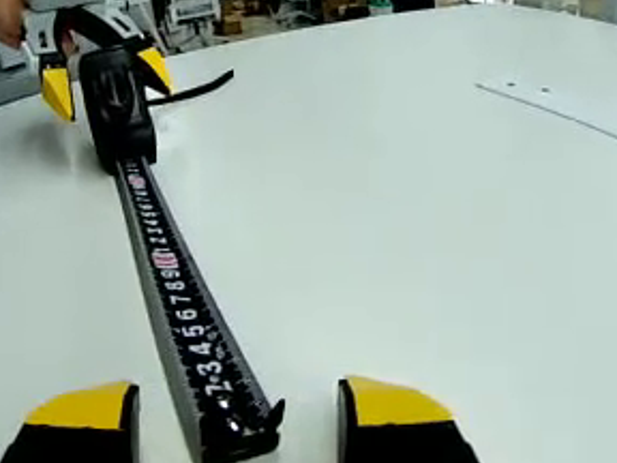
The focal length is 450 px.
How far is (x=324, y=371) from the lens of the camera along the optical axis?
0.154m

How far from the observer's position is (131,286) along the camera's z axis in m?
0.197

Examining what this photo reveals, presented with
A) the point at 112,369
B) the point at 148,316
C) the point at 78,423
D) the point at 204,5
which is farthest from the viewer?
the point at 204,5

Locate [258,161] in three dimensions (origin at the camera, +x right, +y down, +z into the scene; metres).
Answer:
(-0.033, -0.046, 0.296)

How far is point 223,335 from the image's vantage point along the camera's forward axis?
15.4cm

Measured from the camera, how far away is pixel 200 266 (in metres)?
0.207

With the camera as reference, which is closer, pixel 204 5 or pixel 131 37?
pixel 131 37

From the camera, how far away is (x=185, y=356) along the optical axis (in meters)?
0.144

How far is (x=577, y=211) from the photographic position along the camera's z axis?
215 mm

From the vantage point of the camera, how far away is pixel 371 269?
19.8cm

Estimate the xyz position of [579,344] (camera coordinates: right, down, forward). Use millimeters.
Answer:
(104, 45, 147)

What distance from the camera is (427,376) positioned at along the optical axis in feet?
0.485

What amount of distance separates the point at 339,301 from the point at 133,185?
6.14 inches

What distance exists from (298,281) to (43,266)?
0.135 metres

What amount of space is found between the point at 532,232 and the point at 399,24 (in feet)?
2.027

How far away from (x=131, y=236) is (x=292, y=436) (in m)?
0.143

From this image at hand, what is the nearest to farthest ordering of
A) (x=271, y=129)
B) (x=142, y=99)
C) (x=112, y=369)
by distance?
(x=112, y=369)
(x=142, y=99)
(x=271, y=129)

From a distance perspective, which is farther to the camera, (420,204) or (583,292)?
(420,204)

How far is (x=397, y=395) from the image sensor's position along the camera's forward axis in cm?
10.4

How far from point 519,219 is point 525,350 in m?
0.087

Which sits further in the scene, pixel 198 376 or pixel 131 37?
pixel 131 37

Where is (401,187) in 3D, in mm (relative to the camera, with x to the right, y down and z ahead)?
(53, -24, 255)

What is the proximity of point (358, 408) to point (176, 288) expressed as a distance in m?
0.104
